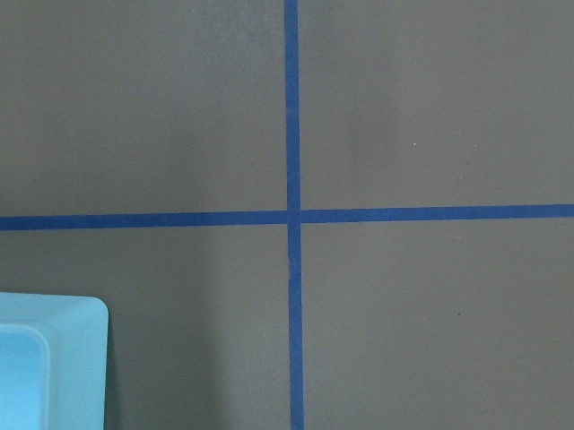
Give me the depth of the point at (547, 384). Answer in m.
About 0.327 m

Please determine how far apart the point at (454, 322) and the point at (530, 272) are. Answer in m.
About 0.072 m

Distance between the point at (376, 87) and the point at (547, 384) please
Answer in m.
About 0.271 m

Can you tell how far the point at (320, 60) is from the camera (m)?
About 0.314 m

